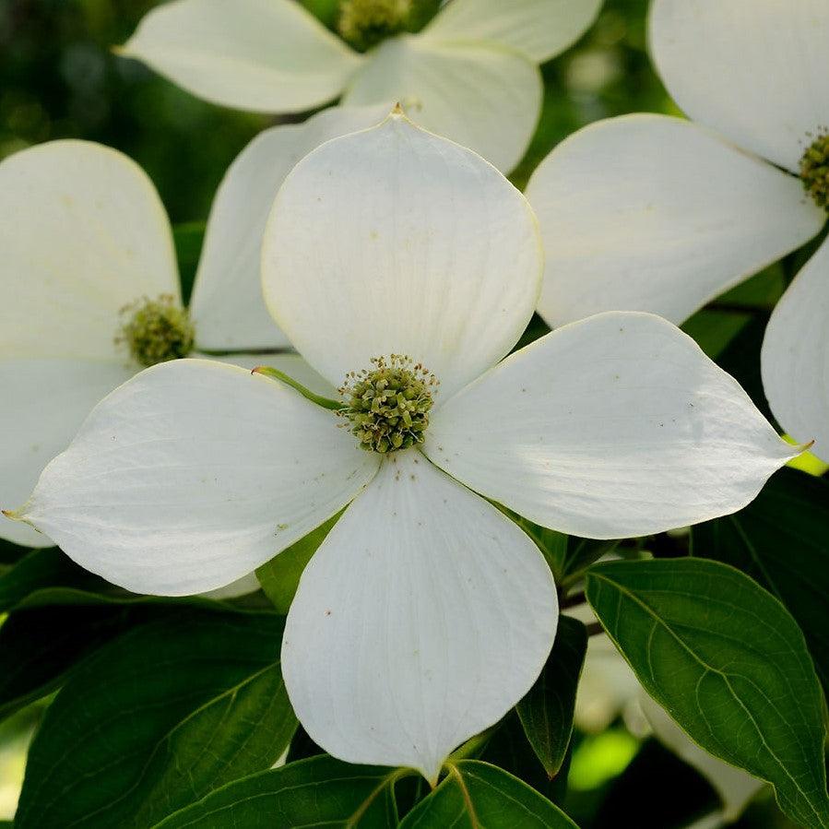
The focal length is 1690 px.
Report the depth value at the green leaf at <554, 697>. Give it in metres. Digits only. 0.207
